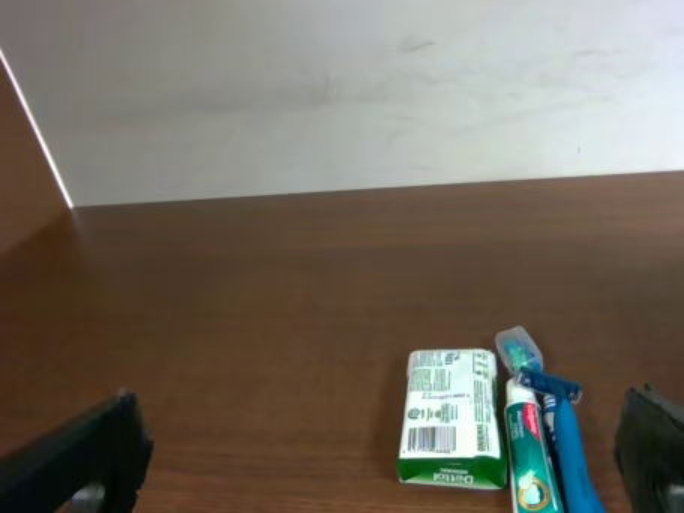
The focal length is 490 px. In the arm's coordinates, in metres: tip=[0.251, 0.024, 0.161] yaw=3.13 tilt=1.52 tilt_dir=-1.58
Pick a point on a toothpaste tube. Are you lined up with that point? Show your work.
Toothpaste tube: at (531, 461)
Where the gripper would land if lowered vertically: below the picture
Error right in the picture: about 0.061 m
Error up in the picture: about 0.099 m
Picture right, in the arm's axes = (cos(yaw), sin(yaw)) = (cos(3.13), sin(3.13)) = (-1.000, 0.012)
Picture up, in the arm's axes = (-sin(yaw), cos(yaw)) = (-0.012, -1.000)
Move = error right * picture right + error up * picture up = 0.061 * (-1.000, 0.012) + 0.099 * (-0.012, -1.000) = (-0.062, -0.098) m
Goal = tip + move = (0.251, 0.024) + (-0.062, -0.098) = (0.189, -0.074) m
Distance to move = sqrt((-0.062)^2 + (-0.098)^2) = 0.116 m
Lined up (within 0.02 m)? 0.116 >= 0.02, so no
